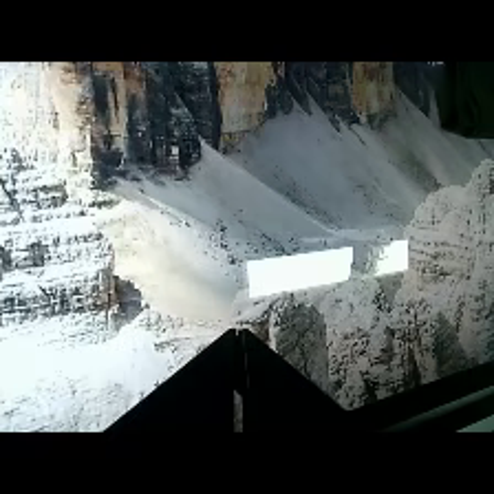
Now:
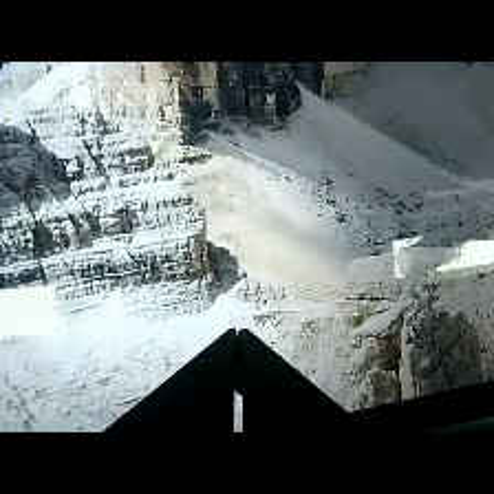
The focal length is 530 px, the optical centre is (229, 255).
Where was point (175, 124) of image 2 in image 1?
[86, 170]
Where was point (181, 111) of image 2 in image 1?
[93, 157]
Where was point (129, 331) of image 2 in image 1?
[35, 362]
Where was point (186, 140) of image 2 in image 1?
[96, 185]
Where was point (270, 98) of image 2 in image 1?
[174, 149]
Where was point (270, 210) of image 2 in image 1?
[171, 250]
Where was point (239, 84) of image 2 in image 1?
[147, 135]
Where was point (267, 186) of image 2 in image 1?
[170, 231]
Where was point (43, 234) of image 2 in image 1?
out of view
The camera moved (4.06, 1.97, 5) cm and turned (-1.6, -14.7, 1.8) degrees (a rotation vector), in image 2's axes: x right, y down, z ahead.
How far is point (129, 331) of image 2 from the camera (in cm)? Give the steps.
Same point in image 1: (35, 362)
Lens distortion: small
Without the rotation = (35, 362) rotated by (1.6, 14.7, -1.8) degrees = (182, 345)
Shift in x = 182 - 129 = 53 px
Pixels from centre = 182 - 229 = -47 px
Depth = (focal length * move right - pixels from centre * move ahead) / shift = (530 * 4.06 - (-47) * 5) / 53 = (2151.8 - (-235)) / 53 = 2386.8 / 53 = 45.0 cm
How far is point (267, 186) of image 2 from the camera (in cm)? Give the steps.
Same point in image 1: (170, 231)
Lens distortion: small
Without the rotation = (170, 231) rotated by (1.6, 14.7, -1.8) degrees = (306, 216)
Shift in x = 306 - 267 = 39 px
Pixels from centre = 306 - 229 = 77 px
Depth = (focal length * move right - pixels from centre * move ahead) / shift = (530 * 4.06 - 77 * 5) / 39 = (2151.8 - 385) / 39 = 1766.8 / 39 = 45.3 cm
